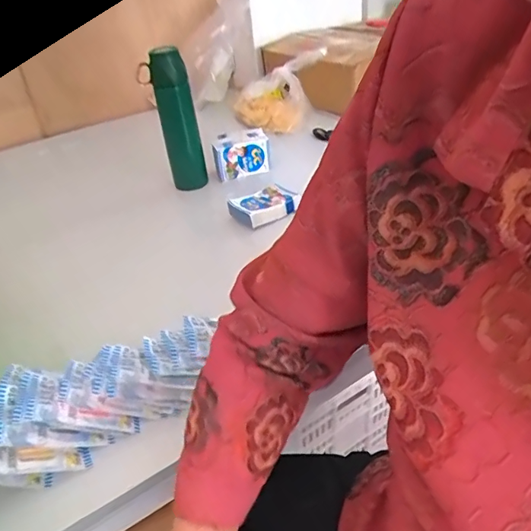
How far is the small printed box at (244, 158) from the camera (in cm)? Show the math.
Endpoints: (213, 158), (269, 148)
Real size ≈ 11.9 cm
Size in pixels = √((269 - 213)² + (158 - 148)²) = 57 px
Focal length ≈ 480 px
Distance = focal length · real size / size in pixels = 480 · 11.9 / 57 = 100.2 cm
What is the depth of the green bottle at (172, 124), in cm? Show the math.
Endpoints: (153, 49), (199, 189)
Real size ≈ 29.9 cm
Size in pixels = √((199 - 153)² + (189 - 49)²) = 147 px
Distance = focal length · real size / size in pixels = 480 · 29.9 / 147 = 97.6 cm
